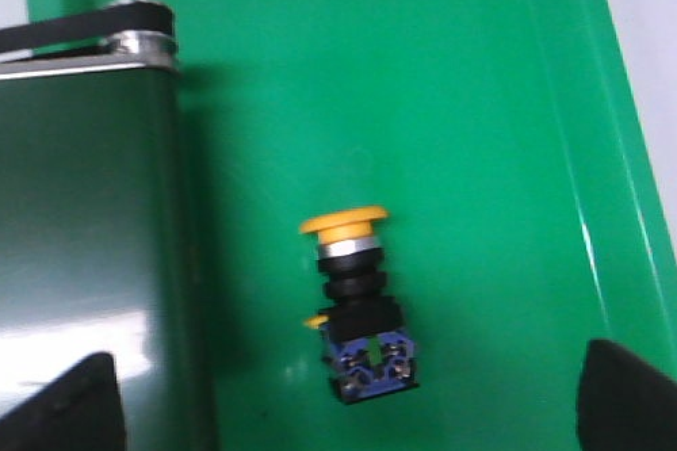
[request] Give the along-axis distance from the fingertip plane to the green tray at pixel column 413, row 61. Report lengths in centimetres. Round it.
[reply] around 24 cm
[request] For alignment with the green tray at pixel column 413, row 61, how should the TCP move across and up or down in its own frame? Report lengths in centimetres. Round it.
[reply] right 3 cm, then up 3 cm
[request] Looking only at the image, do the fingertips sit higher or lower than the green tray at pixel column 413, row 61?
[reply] lower
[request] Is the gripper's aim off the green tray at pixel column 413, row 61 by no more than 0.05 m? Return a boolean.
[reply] true
